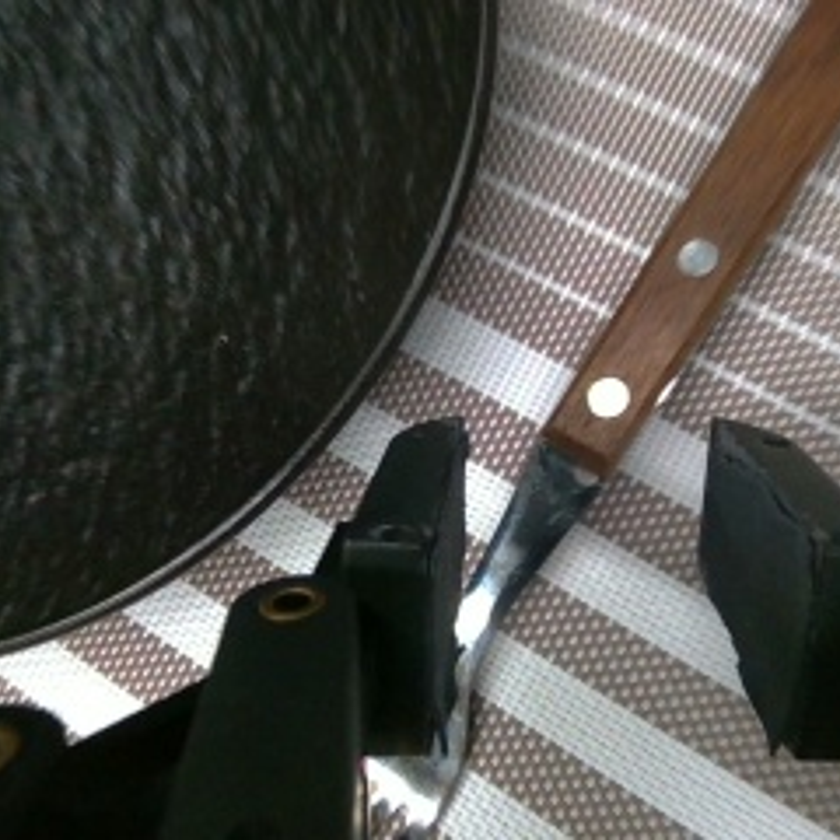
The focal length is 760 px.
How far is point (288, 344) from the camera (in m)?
0.127
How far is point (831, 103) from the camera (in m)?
0.129
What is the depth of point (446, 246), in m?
0.120
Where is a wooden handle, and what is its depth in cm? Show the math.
Location: (722, 194)
Edge pixels: (688, 195), (765, 243)
Size in pixels = √((765 − 688)² + (243 − 195)²) = 91 px
Real size ≈ 1.5 cm
Depth = focal length × real size / size in pixels = 760 × 1.5 / 91 = 12.5 cm
